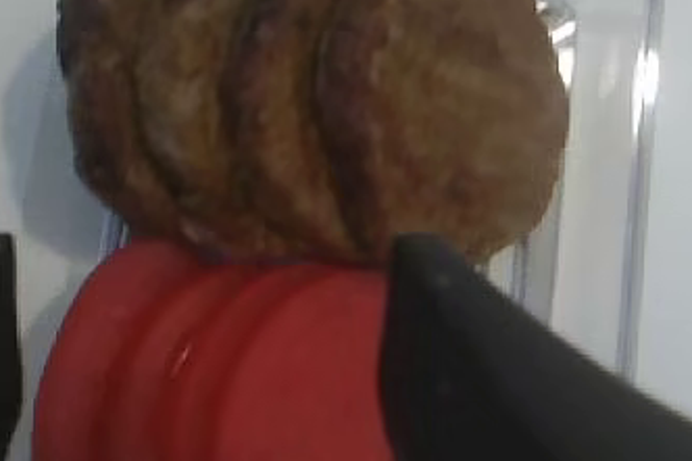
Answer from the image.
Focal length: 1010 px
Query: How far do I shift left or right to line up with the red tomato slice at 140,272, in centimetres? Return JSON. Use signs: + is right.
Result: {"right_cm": -1.5}
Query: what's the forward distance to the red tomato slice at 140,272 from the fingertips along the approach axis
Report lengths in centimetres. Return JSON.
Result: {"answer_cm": 11.7}
